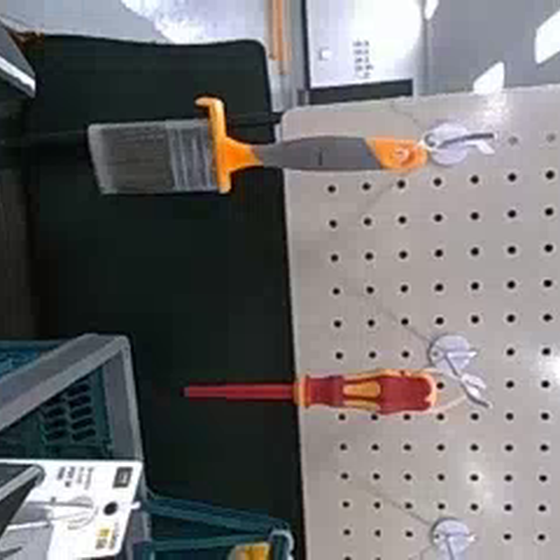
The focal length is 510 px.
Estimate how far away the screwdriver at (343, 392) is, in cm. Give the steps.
Real size ≈ 18.7 cm
Edges: (185, 392), (437, 392)
Apparent size = 437 - 185 = 252 px
Depth = focal length · real size / apparent size = 510 · 18.7 / 252 = 37.8 cm
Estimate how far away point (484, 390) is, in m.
0.435
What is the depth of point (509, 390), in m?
0.434
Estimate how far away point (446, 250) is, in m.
0.421
